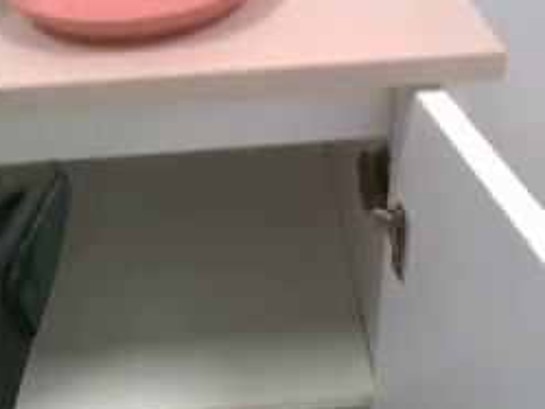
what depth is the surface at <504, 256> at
32cm
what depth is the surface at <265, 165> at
88cm
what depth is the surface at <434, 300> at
42cm
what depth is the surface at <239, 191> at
85cm
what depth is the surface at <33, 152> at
41cm
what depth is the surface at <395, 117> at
42cm
